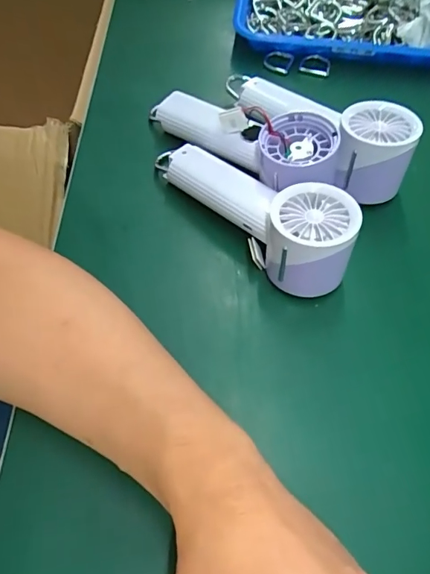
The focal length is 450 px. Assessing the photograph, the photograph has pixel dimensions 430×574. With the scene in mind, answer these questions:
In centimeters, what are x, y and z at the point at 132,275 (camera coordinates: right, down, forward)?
(-6.9, -1.0, 37.6)

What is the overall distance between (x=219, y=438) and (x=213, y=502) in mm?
31

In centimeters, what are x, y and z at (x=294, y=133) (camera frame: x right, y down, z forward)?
(6.6, -12.6, 36.6)

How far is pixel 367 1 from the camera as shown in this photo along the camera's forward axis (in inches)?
19.84

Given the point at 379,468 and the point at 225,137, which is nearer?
the point at 379,468

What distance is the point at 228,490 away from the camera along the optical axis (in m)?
0.209

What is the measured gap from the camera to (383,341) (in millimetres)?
333

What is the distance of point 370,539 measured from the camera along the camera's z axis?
0.321m

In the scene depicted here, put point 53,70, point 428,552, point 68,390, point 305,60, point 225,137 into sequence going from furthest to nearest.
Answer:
point 53,70, point 305,60, point 225,137, point 428,552, point 68,390

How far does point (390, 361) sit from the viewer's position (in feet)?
1.082

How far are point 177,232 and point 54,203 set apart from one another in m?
0.169

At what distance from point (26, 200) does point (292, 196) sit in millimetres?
301

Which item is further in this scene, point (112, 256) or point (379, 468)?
point (112, 256)

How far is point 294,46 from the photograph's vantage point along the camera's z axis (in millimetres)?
479

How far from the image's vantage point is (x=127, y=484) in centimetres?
27.7

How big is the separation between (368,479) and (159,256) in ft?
0.779

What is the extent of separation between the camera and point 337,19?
19.48 inches

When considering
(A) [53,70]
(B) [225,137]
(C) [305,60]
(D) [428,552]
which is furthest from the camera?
(A) [53,70]

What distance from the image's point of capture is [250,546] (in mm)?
192

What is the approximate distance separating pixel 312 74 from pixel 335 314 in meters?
0.290

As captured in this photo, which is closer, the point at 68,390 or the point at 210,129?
the point at 68,390

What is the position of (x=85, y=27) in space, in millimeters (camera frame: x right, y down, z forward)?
(-243, -486, 834)

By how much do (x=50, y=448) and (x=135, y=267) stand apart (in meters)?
0.159
